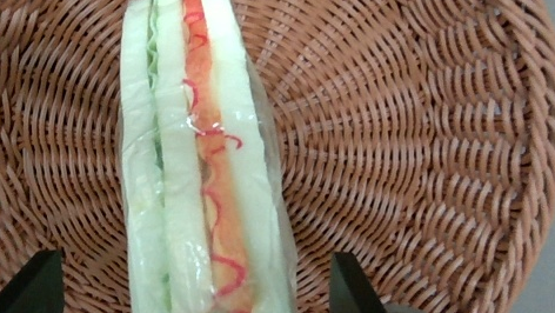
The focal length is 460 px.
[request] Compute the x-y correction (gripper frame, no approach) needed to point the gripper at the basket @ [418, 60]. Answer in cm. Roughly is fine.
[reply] It's 11 cm to the right and 7 cm up in the gripper's frame.
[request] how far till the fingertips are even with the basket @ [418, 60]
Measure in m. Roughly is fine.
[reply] The basket @ [418, 60]: 0.08 m.
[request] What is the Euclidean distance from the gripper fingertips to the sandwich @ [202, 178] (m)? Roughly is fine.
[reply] 0.04 m in a straight line.
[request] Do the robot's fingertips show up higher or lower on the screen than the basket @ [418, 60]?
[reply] The robot's fingertips are lower in the picture.
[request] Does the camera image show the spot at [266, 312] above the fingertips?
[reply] No.
